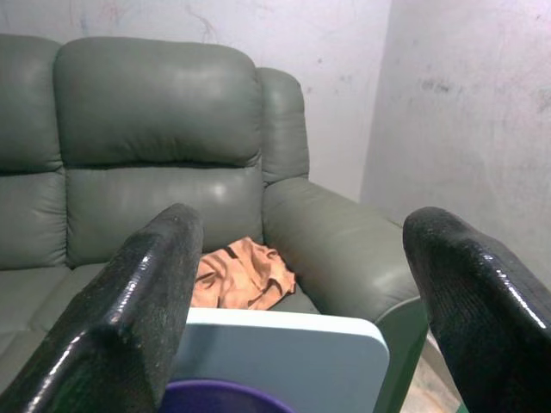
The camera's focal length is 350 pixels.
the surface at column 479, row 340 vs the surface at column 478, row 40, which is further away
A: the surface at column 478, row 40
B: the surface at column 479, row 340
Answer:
A
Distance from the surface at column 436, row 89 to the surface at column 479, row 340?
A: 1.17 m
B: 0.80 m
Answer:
A
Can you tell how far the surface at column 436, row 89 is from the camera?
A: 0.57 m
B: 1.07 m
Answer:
B
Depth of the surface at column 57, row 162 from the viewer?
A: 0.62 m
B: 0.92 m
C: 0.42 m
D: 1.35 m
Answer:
B
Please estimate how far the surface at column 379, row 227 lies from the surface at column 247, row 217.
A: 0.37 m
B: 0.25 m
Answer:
A
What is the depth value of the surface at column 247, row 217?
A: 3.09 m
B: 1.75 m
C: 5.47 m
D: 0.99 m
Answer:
D
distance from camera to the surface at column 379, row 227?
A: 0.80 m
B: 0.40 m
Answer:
A
